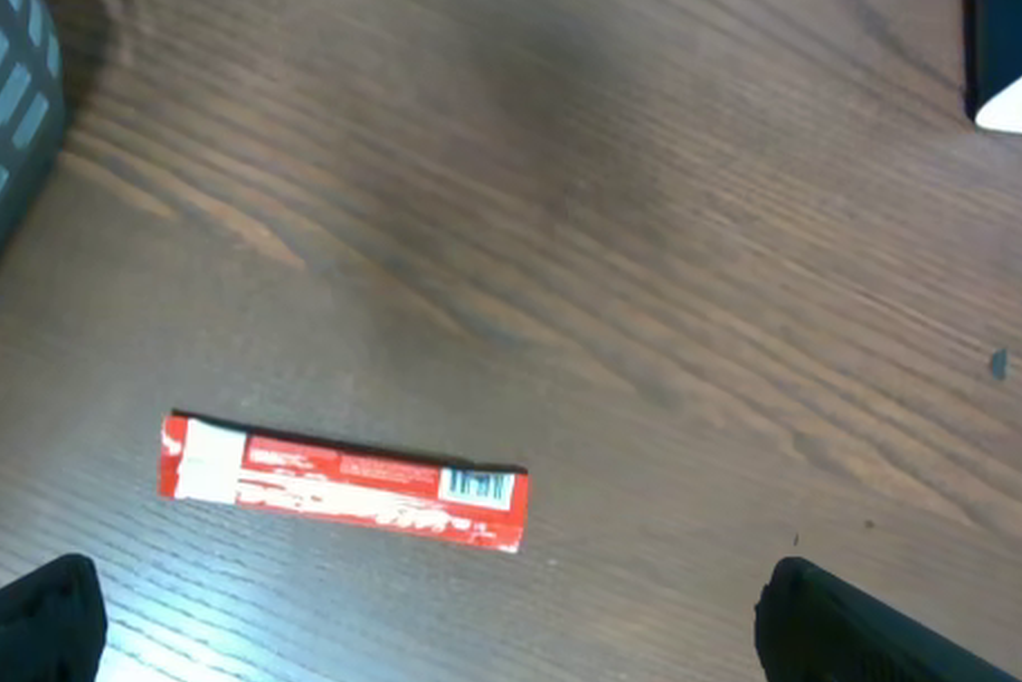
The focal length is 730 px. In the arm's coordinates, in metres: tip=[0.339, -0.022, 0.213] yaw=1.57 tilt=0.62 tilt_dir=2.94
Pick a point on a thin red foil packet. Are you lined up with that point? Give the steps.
Thin red foil packet: at (347, 481)
Going straight down, the gripper lands at: (346, 496)
Error right in the picture ≈ 0.000 m
Error up in the picture ≈ 0.006 m
Picture right, in the arm's axes = (cos(yaw), sin(yaw)) = (cos(1.57), sin(1.57)) = (0.001, 1.000)
Picture up, in the arm's axes = (-sin(yaw), cos(yaw)) = (-1.000, 0.001)
Move = error right × picture right + error up × picture up = 0.000 × (0.001, 1.000) + 0.006 × (-1.000, 0.001) = (-0.006, 0.000) m
New position = tip + move = (0.339, -0.022) + (-0.006, 0.000) = (0.333, -0.022) m
Distance to move = √((-0.006)² + 0.000²) = 0.006 m
Lined up (within 0.02 m)? 0.006 < 0.02, so yes
